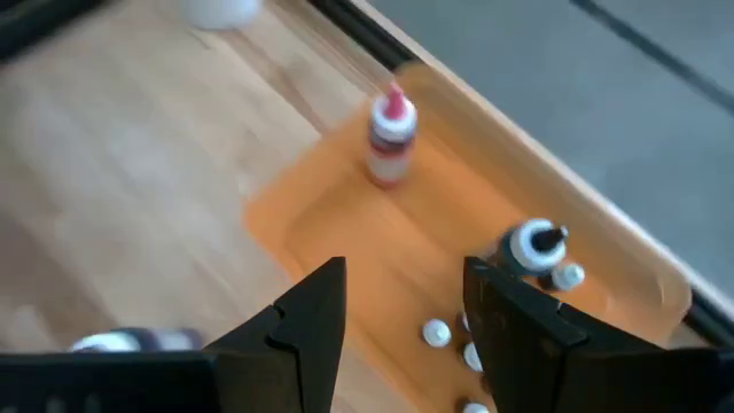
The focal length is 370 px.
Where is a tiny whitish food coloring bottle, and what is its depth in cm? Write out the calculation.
Position in the image: (393, 122)
Edges: (369, 133), (414, 137)
Span in pixels = sqrt((414 - 369)^2 + (137 - 133)^2) = 45 px
Actual span: about 3.0 cm
Distance from the camera = focal length * actual span / span in pixels = 370 * 3.0 / 45 = 24.7 cm
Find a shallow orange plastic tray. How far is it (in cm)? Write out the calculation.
Position in the image: (487, 181)
Edges: (373, 363), (560, 162)
Span in pixels = sqrt((560 - 373)^2 + (363 - 162)^2) = 275 px
Actual span: about 22.3 cm
Distance from the camera = focal length * actual span / span in pixels = 370 * 22.3 / 275 = 30.0 cm
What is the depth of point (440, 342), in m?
0.28
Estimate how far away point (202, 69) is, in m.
0.36
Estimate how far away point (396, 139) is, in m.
0.24
